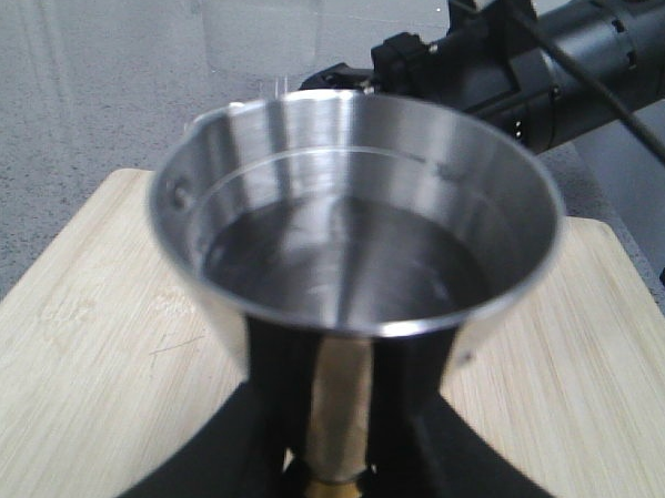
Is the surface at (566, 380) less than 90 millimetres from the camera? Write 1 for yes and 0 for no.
0
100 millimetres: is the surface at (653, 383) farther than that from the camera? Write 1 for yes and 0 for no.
1
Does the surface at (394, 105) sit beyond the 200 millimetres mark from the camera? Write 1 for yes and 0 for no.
0
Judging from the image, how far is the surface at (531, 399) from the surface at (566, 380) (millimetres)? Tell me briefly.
Best guess: 19 millimetres.
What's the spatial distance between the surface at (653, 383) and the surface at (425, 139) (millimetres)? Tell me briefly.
Best guess: 181 millimetres.
